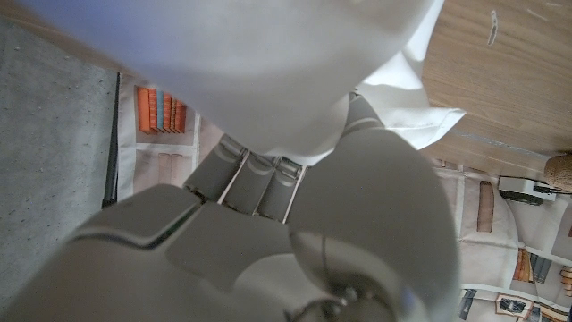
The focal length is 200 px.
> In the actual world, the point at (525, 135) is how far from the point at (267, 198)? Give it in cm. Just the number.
44.9
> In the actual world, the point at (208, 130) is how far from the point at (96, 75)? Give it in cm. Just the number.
30.4
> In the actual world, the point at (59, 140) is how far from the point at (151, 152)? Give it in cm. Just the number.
17.6
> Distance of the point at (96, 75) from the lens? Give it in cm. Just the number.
52.5
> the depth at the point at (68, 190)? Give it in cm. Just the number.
50.6
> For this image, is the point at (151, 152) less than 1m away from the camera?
Yep.
